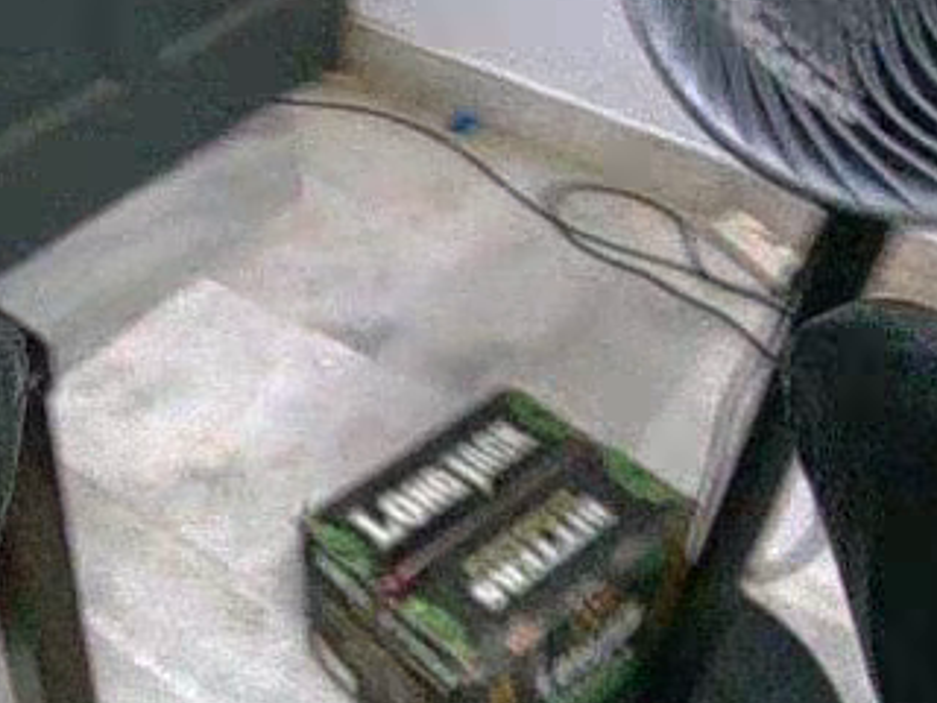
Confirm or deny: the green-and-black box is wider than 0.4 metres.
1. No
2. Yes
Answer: 1
